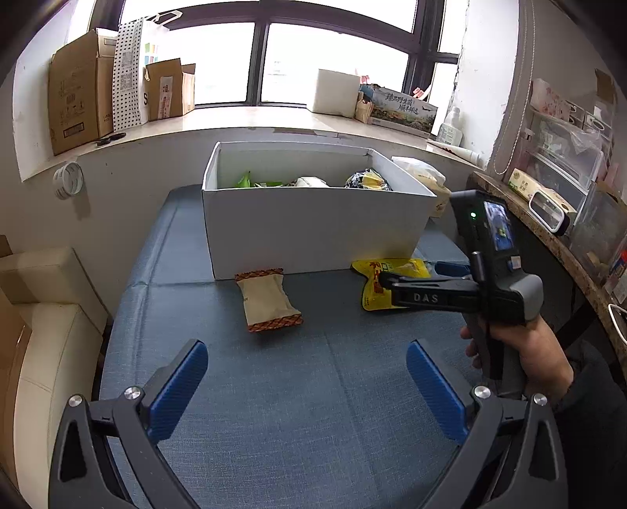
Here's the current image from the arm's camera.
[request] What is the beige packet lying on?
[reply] The blue tablecloth
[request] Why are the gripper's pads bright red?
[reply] The gripper's pads are actually blue, not red.
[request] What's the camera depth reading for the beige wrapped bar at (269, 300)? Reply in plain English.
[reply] 25.0 cm or so.
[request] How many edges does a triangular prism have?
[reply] Nine edges
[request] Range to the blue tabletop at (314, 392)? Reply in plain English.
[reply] Looks like 20.2 cm.
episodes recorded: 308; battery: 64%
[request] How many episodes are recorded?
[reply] 308 episodes
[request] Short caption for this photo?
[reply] Gripper facing snacks on a table
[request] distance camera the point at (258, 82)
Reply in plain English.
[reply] Looks like 74.0 cm.
